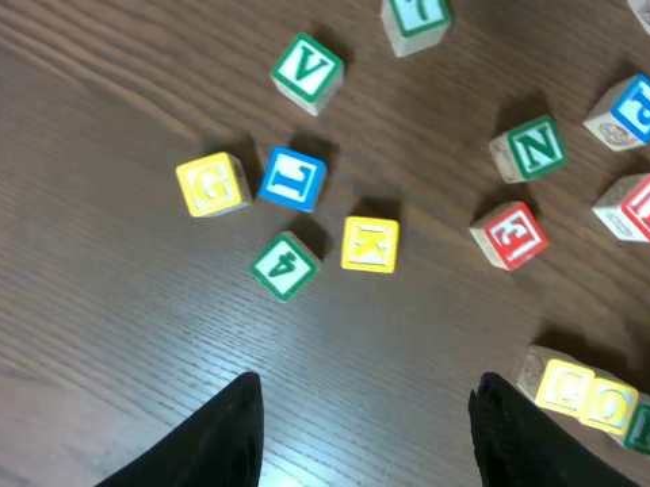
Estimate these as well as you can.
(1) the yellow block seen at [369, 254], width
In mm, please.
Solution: roughly 31 millimetres
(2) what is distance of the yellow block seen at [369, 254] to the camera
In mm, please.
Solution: roughly 252 millimetres
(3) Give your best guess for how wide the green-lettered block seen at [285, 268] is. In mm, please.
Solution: roughly 32 millimetres
